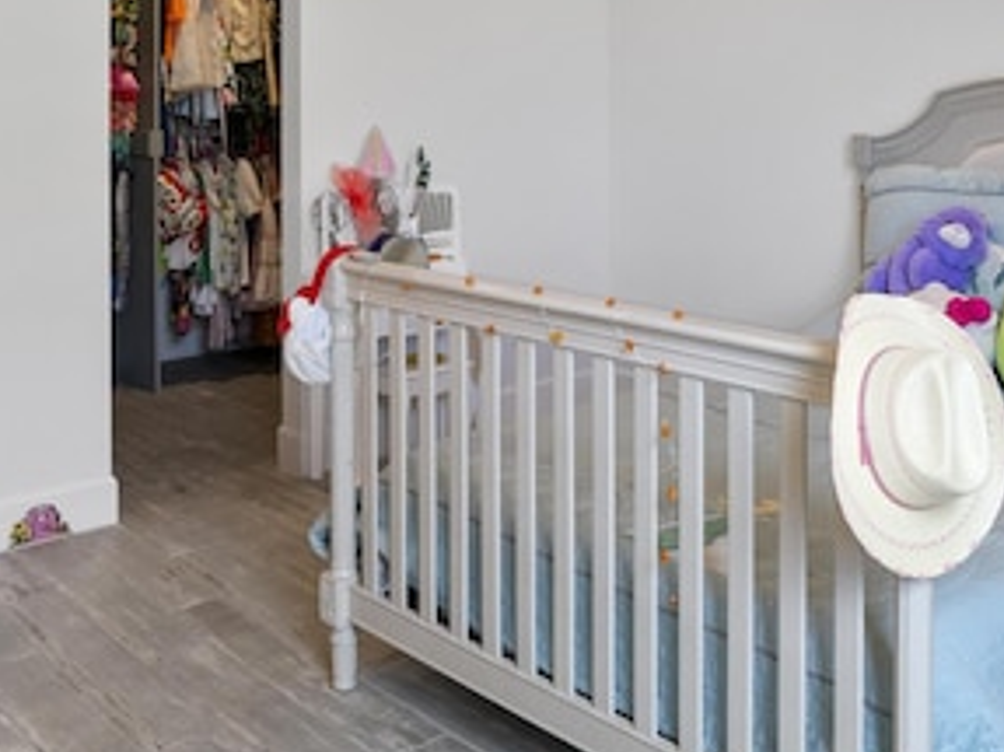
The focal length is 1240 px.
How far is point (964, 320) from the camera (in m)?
2.888
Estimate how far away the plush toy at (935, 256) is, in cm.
312.3
